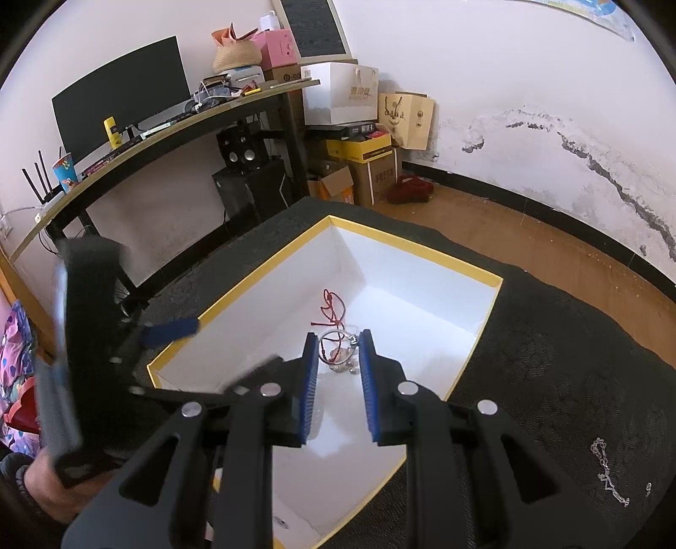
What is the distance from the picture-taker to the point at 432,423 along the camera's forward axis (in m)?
0.06

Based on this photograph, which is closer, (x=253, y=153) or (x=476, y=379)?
(x=476, y=379)

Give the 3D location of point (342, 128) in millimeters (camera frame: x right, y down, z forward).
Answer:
(15, -690, 1063)

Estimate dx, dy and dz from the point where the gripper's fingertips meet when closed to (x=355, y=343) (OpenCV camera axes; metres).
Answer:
(0.019, 0.050, 0.198)

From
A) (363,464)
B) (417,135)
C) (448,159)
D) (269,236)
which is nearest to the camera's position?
(363,464)

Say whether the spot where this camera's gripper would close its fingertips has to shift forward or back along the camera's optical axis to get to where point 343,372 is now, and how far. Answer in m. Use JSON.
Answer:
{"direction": "forward", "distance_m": 0.173}

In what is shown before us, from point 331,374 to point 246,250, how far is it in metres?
0.34

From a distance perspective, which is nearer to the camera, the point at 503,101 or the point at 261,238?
the point at 261,238

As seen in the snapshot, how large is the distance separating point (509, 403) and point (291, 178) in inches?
45.94

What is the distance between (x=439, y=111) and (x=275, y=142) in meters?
0.97

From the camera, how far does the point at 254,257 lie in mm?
501

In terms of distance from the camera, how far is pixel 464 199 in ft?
4.55

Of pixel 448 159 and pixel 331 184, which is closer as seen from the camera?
pixel 331 184

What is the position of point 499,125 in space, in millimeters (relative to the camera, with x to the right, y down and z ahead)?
(865, -818, 1021)

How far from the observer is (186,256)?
4.152ft

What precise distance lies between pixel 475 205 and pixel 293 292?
1.38m

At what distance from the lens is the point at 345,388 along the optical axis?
0.29 meters

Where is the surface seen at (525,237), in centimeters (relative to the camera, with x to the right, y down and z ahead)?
(96.8, -20.7, 108.0)

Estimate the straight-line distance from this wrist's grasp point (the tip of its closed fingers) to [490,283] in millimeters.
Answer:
189

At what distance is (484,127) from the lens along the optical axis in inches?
43.19

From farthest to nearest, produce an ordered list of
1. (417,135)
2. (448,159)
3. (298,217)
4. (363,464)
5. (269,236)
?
(448,159) > (417,135) > (298,217) > (269,236) > (363,464)

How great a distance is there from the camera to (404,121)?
1.26 metres

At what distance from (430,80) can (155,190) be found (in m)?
1.60

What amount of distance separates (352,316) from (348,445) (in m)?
0.18

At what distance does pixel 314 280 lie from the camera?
38.3 centimetres

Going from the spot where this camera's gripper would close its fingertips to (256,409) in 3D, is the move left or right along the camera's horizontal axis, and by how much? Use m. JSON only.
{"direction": "left", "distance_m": 0.026}

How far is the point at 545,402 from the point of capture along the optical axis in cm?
21.2
